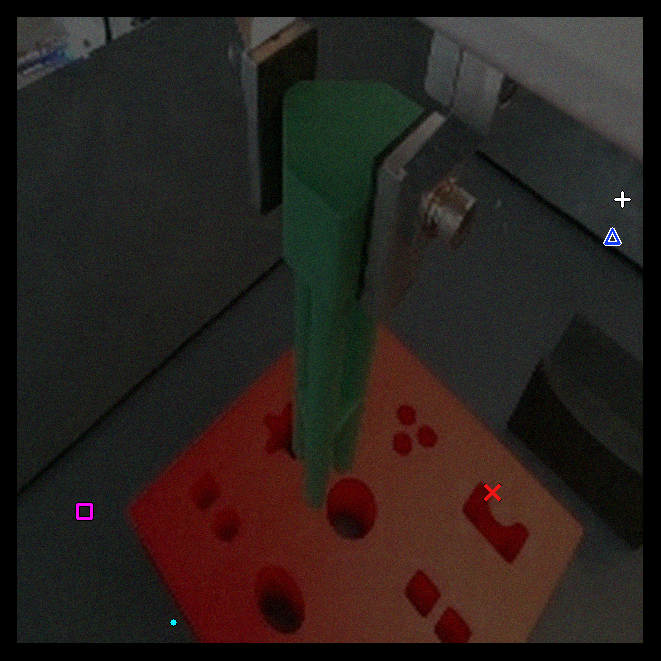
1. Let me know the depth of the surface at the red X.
~363 millimetres
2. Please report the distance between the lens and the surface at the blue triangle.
~560 millimetres
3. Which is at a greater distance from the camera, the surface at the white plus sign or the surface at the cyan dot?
the surface at the white plus sign
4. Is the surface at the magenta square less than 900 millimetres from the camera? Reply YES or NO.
YES
